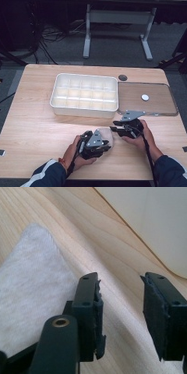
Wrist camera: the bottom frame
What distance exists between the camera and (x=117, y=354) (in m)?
0.119

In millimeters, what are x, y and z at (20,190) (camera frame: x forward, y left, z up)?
(197, 71, 88)

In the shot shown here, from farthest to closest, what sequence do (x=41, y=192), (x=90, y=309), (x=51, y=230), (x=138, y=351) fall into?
(x=41, y=192) > (x=51, y=230) > (x=138, y=351) > (x=90, y=309)

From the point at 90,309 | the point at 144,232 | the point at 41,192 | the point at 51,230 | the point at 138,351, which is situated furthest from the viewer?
the point at 41,192

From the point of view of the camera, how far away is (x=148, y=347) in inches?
4.73

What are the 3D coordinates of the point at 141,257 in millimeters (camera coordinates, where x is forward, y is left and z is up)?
(153, -37, 17)

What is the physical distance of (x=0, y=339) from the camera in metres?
0.085

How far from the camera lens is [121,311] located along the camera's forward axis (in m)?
0.132

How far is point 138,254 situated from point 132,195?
4.3cm

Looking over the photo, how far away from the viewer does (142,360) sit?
117 mm

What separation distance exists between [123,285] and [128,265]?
18 millimetres

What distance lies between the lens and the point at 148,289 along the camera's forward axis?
0.296 feet

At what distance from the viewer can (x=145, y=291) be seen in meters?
0.095

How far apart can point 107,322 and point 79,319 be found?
0.061m

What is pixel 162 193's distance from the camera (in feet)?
0.357

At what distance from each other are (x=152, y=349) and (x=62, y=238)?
4.21 inches

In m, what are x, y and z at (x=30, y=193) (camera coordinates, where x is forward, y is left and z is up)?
(0.194, 0.060, 0.083)

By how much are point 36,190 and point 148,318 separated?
0.554 ft

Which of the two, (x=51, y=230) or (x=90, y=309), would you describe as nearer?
(x=90, y=309)

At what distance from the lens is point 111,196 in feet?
0.545

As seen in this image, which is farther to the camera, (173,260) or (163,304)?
(173,260)

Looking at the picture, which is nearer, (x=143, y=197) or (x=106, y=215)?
(x=143, y=197)

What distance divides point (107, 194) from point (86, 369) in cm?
13.7
